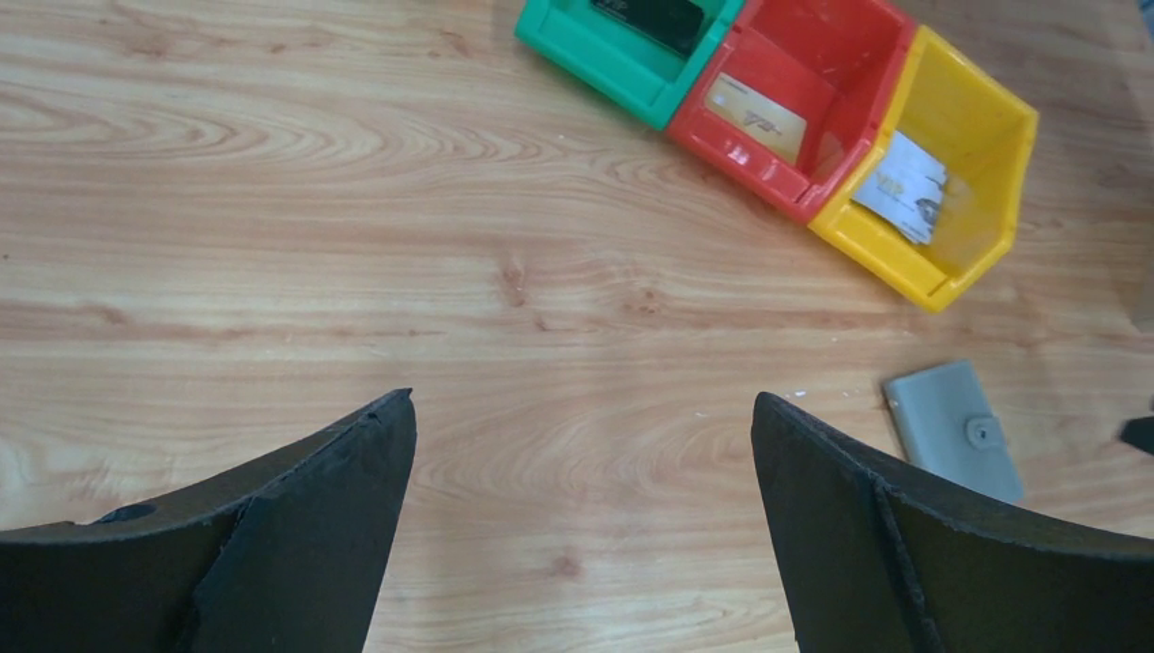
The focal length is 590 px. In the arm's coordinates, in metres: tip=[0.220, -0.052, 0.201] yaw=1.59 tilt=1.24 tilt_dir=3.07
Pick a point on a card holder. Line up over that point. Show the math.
Card holder: at (953, 433)
Where the gripper would land: (485, 473)
Offset right in the image: about 0.323 m
Offset up in the image: about 0.038 m
Image right, in the arm's axes = (cos(yaw), sin(yaw)) = (cos(1.59), sin(1.59)) = (-0.019, 1.000)
Image up, in the arm's axes = (-sin(yaw), cos(yaw)) = (-1.000, -0.019)
Move = offset right * image right + offset up * image up = 0.323 * (-0.019, 1.000) + 0.038 * (-1.000, -0.019) = (-0.044, 0.322) m
Goal = tip + move = (0.220, -0.052) + (-0.044, 0.322) = (0.176, 0.270) m
Distance to move = sqrt((-0.044)^2 + 0.322^2) = 0.325 m
Lined up already (within 0.02 m)? 0.325 >= 0.02, so no
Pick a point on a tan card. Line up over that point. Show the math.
Tan card: at (762, 116)
Where the gripper would land: (485, 473)
Offset right in the image: about 0.196 m
Offset up in the image: about 0.280 m
Image right, in the arm's axes = (cos(yaw), sin(yaw)) = (cos(1.59), sin(1.59)) = (-0.019, 1.000)
Image up, in the arm's axes = (-sin(yaw), cos(yaw)) = (-1.000, -0.019)
Move = offset right * image right + offset up * image up = 0.196 * (-0.019, 1.000) + 0.280 * (-1.000, -0.019) = (-0.284, 0.191) m
Goal = tip + move = (0.220, -0.052) + (-0.284, 0.191) = (-0.064, 0.139) m
Distance to move = sqrt((-0.284)^2 + 0.191^2) = 0.342 m
Lined up already (within 0.02 m)? 0.342 >= 0.02, so no
